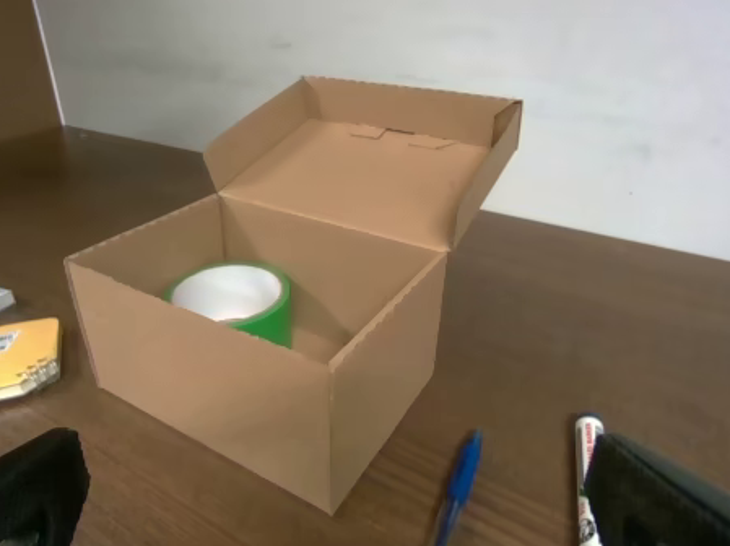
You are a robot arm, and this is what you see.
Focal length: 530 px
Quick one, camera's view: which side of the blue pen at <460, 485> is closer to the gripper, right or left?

Left.

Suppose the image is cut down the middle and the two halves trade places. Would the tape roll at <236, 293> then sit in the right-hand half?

Yes.

